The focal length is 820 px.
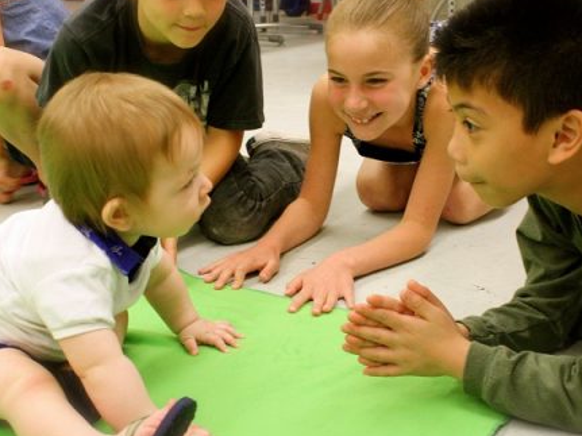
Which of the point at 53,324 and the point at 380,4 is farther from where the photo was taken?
the point at 380,4

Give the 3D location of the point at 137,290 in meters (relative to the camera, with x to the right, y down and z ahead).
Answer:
(-0.17, 0.08, 0.93)

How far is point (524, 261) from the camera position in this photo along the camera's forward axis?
41.3 inches

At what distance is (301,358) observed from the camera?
103cm

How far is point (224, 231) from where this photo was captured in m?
1.45

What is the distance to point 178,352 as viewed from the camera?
1.04 metres

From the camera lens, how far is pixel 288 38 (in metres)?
4.46

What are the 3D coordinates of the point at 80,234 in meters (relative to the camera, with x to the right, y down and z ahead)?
(-0.21, 0.02, 0.84)

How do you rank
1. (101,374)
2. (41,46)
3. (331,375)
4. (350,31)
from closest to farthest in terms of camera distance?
1. (101,374)
2. (331,375)
3. (350,31)
4. (41,46)

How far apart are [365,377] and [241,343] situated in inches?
7.2

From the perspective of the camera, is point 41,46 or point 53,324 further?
point 41,46

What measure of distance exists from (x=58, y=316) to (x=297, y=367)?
1.06 feet

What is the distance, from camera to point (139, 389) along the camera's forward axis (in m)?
0.81

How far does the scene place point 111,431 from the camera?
863 millimetres

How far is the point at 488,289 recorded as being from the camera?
4.05 ft

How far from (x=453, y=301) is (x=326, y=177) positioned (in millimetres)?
362

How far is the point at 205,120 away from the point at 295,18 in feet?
12.9

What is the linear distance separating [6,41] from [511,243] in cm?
111

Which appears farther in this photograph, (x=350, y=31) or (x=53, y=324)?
(x=350, y=31)

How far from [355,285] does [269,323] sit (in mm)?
194

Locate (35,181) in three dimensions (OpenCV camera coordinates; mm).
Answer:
(-562, -80, 1809)

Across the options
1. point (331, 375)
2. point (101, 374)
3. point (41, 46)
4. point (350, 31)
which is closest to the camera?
point (101, 374)

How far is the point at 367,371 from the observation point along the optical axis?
928 millimetres
